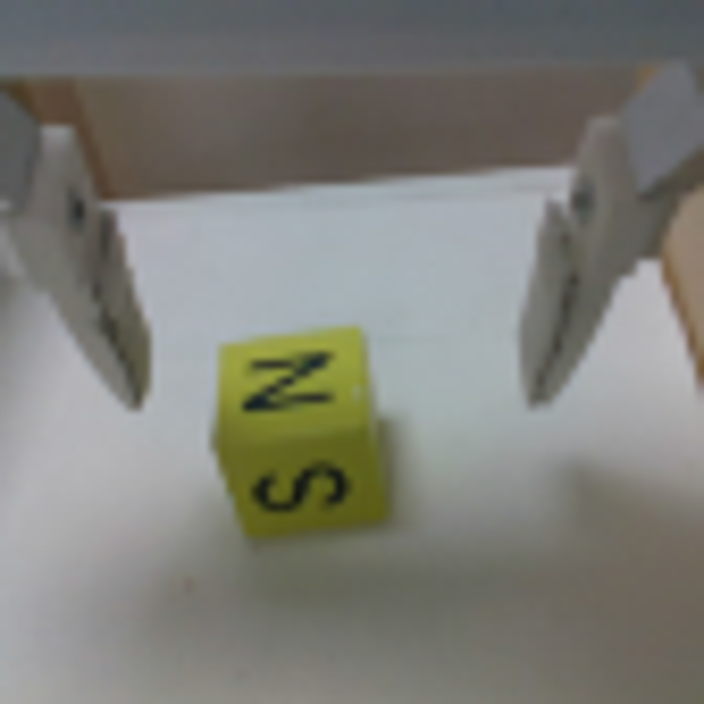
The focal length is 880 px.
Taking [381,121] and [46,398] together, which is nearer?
[46,398]

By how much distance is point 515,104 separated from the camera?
411 mm

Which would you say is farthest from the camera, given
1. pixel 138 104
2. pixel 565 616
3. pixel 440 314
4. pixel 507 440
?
pixel 138 104

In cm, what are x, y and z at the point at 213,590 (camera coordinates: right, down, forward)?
(-3.5, 5.7, 21.1)

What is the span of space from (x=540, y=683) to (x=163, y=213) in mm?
218

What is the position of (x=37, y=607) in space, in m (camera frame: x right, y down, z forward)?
(-0.077, 0.061, 0.214)

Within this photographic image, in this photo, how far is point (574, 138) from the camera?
16.64 inches

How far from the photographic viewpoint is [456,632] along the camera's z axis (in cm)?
19.7

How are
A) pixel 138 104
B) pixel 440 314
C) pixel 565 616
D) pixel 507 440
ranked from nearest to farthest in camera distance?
pixel 565 616, pixel 507 440, pixel 440 314, pixel 138 104

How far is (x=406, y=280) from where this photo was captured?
11.27 inches

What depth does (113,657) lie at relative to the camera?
202 millimetres

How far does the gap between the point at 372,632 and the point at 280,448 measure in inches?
1.83

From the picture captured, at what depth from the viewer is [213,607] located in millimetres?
208

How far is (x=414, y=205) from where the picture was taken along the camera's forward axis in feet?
1.03

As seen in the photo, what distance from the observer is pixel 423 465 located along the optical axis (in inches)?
9.12

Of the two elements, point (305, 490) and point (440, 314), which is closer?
point (305, 490)

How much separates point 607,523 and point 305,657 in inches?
3.06

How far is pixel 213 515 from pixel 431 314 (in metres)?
0.09

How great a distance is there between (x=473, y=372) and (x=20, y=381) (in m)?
0.14

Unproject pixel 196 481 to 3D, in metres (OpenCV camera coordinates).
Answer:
(-0.044, 0.034, 0.236)

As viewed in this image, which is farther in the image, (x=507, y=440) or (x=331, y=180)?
(x=331, y=180)

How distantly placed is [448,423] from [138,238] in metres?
0.15

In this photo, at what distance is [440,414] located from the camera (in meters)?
0.24
